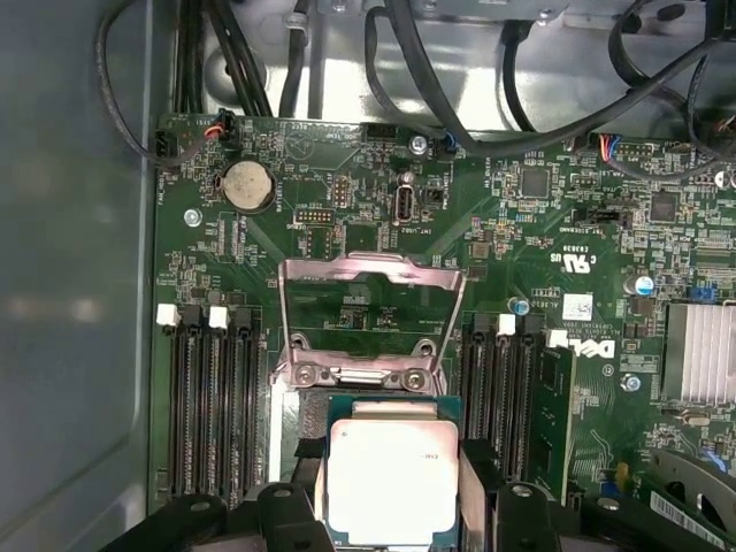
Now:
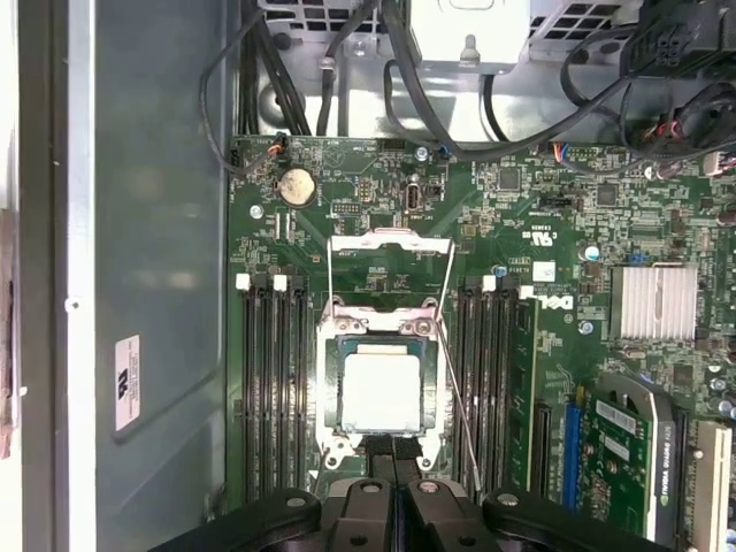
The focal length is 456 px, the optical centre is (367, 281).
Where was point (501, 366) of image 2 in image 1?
[518, 432]
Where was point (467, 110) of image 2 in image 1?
[480, 90]
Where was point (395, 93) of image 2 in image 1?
[385, 63]
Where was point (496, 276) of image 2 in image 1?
[515, 315]
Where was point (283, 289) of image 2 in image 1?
[223, 326]
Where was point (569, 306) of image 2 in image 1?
[610, 354]
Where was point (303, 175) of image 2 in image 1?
[255, 170]
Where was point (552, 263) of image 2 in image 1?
[589, 297]
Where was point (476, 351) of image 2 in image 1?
[485, 412]
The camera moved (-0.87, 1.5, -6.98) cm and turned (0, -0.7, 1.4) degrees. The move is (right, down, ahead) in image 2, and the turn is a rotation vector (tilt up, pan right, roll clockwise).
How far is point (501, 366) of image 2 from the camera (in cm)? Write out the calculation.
Match in image 1: (518, 432)
Lens distortion: small
Corrected for the turn = (518, 432) rotated by (0, 0.7, -1.4) degrees = (528, 429)
Disparity in y = 429 - 366 = 63 px
Pixels from centre = 429 - 281 = 148 px
Depth = (focal length * move down - pixels from centre * move ahead) / disparity = (456 * 1.5 - 148 * (-6.98)) / 63 = (684 - (-1033.04)) / 63 = 1717.04 / 63 = 27.3 cm
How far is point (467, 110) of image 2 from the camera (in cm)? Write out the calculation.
Match in image 1: (480, 90)
Lens distortion: small
Corrected for the turn = (480, 90) rotated by (0, 0.7, -1.4) degrees = (481, 87)
Disparity in y = 87 - 110 = -23 px
Pixels from centre = 87 - 281 = -194 px
Depth = (focal length * move down - pixels from centre * move ahead) / disparity = (456 * 1.5 - (-194) * (-6.98)) / (-23) = (684 - 1354.12) / (-23) = -670.12 / (-23) = 29.1 cm
